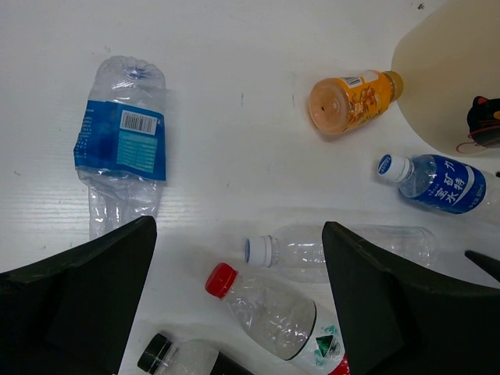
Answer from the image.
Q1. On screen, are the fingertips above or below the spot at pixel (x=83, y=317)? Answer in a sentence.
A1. In the image, the fingertips are above the spot at pixel (x=83, y=317).

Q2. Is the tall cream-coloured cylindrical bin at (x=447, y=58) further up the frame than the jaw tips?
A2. Yes.

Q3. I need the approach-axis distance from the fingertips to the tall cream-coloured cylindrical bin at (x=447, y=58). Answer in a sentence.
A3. The along-axis distance from the fingertips to the tall cream-coloured cylindrical bin at (x=447, y=58) works out to 248 millimetres.

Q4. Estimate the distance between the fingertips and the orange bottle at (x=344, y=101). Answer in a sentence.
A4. The separation between the fingertips and the orange bottle at (x=344, y=101) measures 227 millimetres.

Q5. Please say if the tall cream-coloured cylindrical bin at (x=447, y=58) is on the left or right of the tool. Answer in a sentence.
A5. Aligning the TCP with the tall cream-coloured cylindrical bin at (x=447, y=58) requires a shift to the right.

